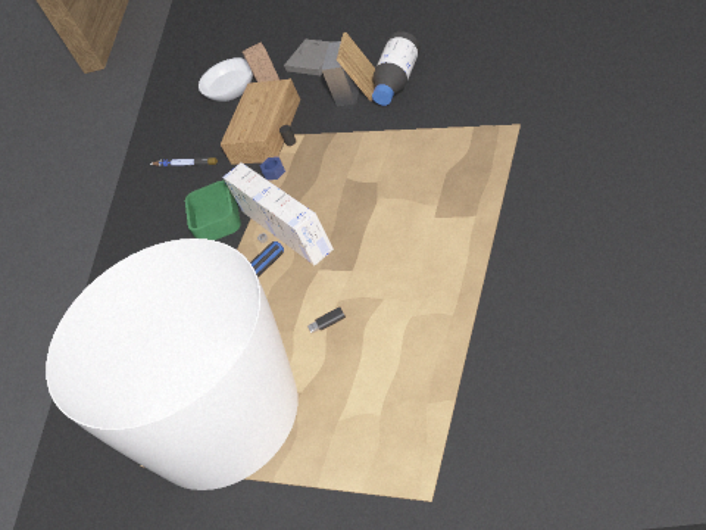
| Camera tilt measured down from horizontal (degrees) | 45 degrees |
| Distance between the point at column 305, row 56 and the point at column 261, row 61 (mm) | 80 mm |
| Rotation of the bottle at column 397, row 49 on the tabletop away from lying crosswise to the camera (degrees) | 71 degrees |
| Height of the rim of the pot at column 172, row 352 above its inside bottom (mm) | 178 mm |
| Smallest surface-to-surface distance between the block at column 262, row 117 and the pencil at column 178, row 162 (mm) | 27 mm |
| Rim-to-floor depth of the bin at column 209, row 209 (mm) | 26 mm |
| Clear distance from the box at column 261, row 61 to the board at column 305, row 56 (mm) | 18 mm |
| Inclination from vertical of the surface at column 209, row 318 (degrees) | 10 degrees |
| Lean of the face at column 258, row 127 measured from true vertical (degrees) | 90 degrees |
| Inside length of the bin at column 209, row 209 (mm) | 79 mm |
